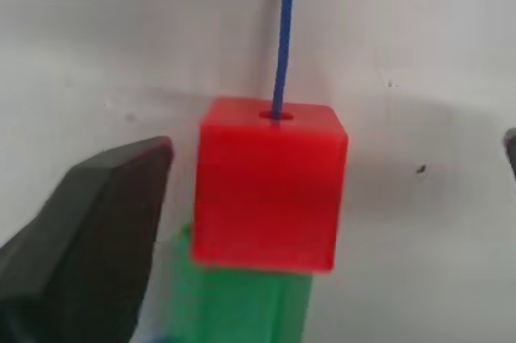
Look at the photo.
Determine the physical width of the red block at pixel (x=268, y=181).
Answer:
around 2.7 centimetres
